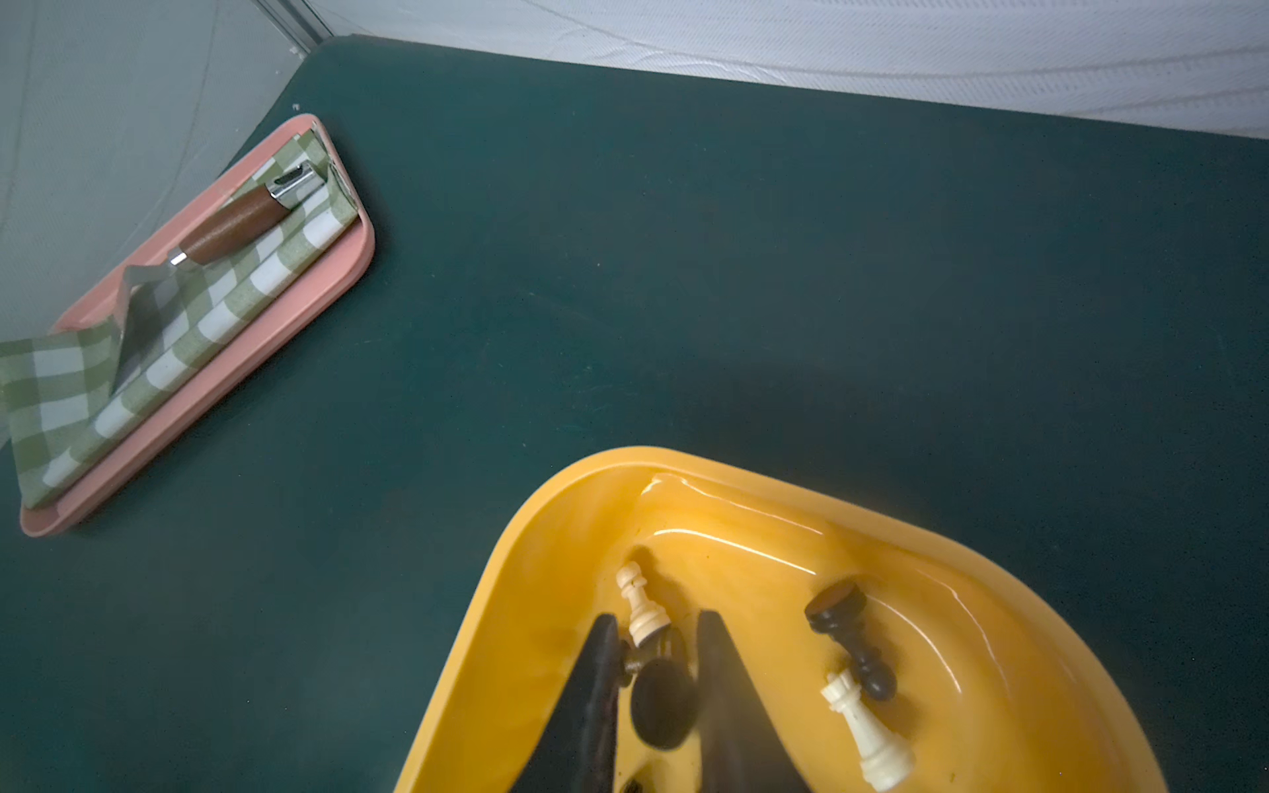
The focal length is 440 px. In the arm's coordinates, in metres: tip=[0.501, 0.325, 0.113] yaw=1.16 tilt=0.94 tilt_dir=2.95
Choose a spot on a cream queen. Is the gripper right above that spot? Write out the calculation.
Cream queen: at (869, 735)
Going straight down, the gripper lands at: (643, 644)
Error right in the picture ≈ 0.051 m
Error up in the picture ≈ -0.026 m
Picture right, in the arm's axes = (cos(yaw), sin(yaw)) = (cos(1.16), sin(1.16)) = (0.399, 0.917)
Picture up, in the arm's axes = (-sin(yaw), cos(yaw)) = (-0.917, 0.399)
Move = error right × picture right + error up × picture up = 0.051 × (0.399, 0.917) + (-0.026) × (-0.917, 0.399) = (0.044, 0.036) m
Goal = tip + move = (0.501, 0.325) + (0.044, 0.036) = (0.545, 0.361) m
Distance to move = √(0.044² + 0.036²) = 0.057 m
Lined up (within 0.02 m)? 0.057 ≥ 0.02, so no
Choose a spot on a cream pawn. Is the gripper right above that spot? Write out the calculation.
Cream pawn: at (643, 604)
Going straight down, the gripper lands at: (643, 644)
Error right in the picture ≈ -0.023 m
Error up in the picture ≈ 0.010 m
Picture right, in the arm's axes = (cos(yaw), sin(yaw)) = (cos(1.16), sin(1.16)) = (0.399, 0.917)
Picture up, in the arm's axes = (-sin(yaw), cos(yaw)) = (-0.917, 0.399)
Move = error right × picture right + error up × picture up = -0.023 × (0.399, 0.917) + 0.010 × (-0.917, 0.399) = (-0.018, -0.017) m
Goal = tip + move = (0.501, 0.325) + (-0.018, -0.017) = (0.483, 0.308) m
Distance to move = √((-0.018)² + (-0.017)²) = 0.025 m
Lined up (within 0.02 m)? 0.025 ≥ 0.02, so no
